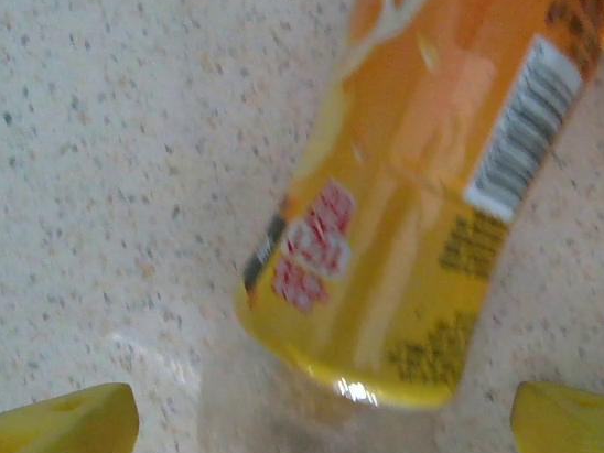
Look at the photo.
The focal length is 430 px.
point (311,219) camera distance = 9cm
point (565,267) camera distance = 14cm
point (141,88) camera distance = 15cm
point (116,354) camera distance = 16cm
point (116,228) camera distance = 16cm
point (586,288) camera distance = 13cm
